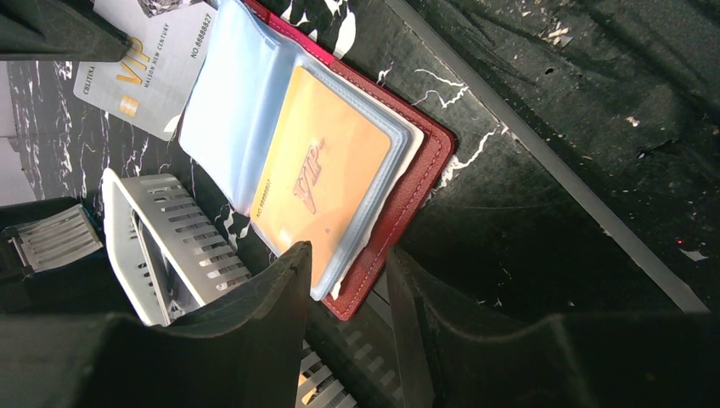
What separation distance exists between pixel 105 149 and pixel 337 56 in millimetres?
318

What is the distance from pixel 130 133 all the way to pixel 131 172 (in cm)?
4.1

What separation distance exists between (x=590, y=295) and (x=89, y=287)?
0.488 metres

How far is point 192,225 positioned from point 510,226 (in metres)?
0.192

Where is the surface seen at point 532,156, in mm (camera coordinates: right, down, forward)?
(53, -15, 108)

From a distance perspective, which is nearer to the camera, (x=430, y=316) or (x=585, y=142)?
(x=430, y=316)

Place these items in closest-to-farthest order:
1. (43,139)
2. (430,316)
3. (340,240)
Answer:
(430,316), (340,240), (43,139)

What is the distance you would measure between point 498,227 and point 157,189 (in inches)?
8.57

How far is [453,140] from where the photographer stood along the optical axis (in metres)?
0.122

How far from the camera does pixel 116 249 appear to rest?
0.939ft

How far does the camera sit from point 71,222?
425mm

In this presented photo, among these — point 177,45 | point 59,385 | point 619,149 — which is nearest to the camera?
point 59,385

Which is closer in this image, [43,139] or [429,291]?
[429,291]

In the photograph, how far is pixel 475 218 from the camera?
0.409 ft

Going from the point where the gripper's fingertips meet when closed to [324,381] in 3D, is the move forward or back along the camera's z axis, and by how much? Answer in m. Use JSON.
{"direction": "forward", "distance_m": 0.046}

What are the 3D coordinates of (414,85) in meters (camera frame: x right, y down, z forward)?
(0.021, -0.042, 0.127)

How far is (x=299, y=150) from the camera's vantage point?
157mm

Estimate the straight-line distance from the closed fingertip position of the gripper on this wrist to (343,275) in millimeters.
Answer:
19

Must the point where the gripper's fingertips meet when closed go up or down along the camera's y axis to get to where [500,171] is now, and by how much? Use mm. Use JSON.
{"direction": "up", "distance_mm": 29}

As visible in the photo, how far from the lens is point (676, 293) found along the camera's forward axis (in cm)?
9.8

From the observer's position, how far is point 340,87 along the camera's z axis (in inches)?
5.31

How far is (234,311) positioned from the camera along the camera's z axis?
0.258ft

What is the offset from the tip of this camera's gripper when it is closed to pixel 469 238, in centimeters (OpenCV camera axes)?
(4.3, -0.7, -2.1)

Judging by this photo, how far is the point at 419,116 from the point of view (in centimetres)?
12.4

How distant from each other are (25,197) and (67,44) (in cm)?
70.6

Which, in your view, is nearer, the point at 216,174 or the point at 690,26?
the point at 690,26

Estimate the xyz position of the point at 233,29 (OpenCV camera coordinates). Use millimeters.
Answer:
(-54, -81, 166)
